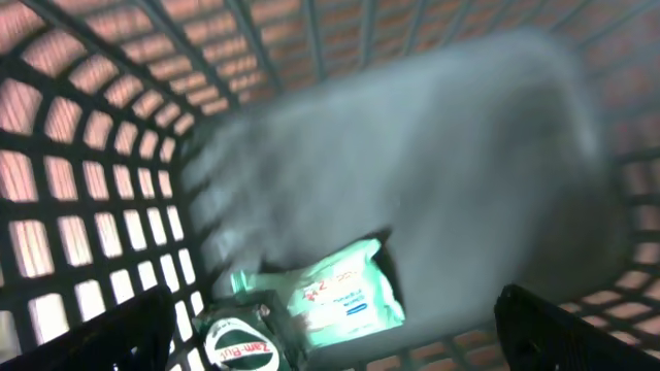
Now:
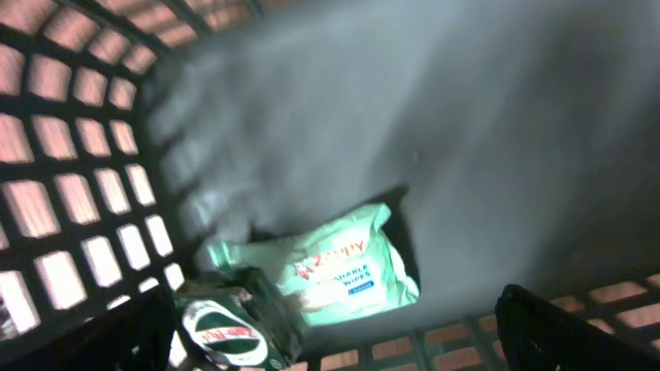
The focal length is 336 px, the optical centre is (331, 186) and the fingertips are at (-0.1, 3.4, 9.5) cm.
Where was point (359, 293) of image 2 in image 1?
[355, 314]
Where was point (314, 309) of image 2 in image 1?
[317, 329]
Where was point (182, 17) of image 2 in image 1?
[222, 94]
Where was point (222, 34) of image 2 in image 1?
[247, 107]
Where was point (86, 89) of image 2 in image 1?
[144, 146]
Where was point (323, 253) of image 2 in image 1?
[326, 278]
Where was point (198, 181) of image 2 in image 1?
[219, 222]
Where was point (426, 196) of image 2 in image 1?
[407, 235]
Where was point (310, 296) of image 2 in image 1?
[314, 318]
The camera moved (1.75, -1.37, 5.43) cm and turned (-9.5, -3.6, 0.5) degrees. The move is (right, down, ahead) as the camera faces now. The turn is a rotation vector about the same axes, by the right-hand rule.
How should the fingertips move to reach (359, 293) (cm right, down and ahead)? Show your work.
Match in image 1: (355, 314)
Lens distortion: small
Without the rotation = (355, 314) rotated by (9.5, 3.6, -0.5) degrees = (376, 254)
Parallax in y = 254 − 293 = -39 px
Pixels from centre = 254 − 186 = 68 px
Depth = (focal length × move down − pixels from centre × move ahead) ÷ parallax = (336 × (-1.37) − 68 × 5.43) ÷ (-39) = (-460.32 − 369.24) ÷ (-39) = -829.56 ÷ (-39) = 21.3 cm
Right of the camera = (x − centre x) × depth ÷ focal length = (359 − 331) × 21.3 ÷ 336 = 1.8 cm
Down from the camera = (y − centre y) × depth ÷ focal length = (293 − 186) × 21.3 ÷ 336 = 6.8 cm
From the fingertips = (right, down, depth) − fingertips = (1.8, 6.8, 21.3) − (-0.1, 3.4, 9.5) = (1.9, 3.4, 11.8) cm
Between the fingers? no
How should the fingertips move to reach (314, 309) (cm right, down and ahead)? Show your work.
Match in image 1: (317, 329)
Lens distortion: small
Without the rotation = (317, 329) rotated by (9.5, 3.6, -0.5) degrees = (339, 267)
Parallax in y = 267 − 309 = -42 px
Pixels from centre = 267 − 186 = 81 px
Depth = (focal length × move down − pixels from centre × move ahead) ÷ parallax = (336 × (-1.37) − 81 × 5.43) ÷ (-42) = (-460.32 − 439.83) ÷ (-42) = -900.15 ÷ (-42) = 21.4 cm
Right of the camera = (x − centre x) × depth ÷ focal length = (314 − 331) × 21.4 ÷ 336 = -1.1 cm
Down from the camera = (y − centre y) × depth ÷ focal length = (309 − 186) × 21.4 ÷ 336 = 7.8 cm
From the fingertips = (right, down, depth) − fingertips = (-1.1, 7.8, 21.4) − (-0.1, 3.4, 9.5) = (-1.0, 4.4, 11.9) cm
Between the fingers? no
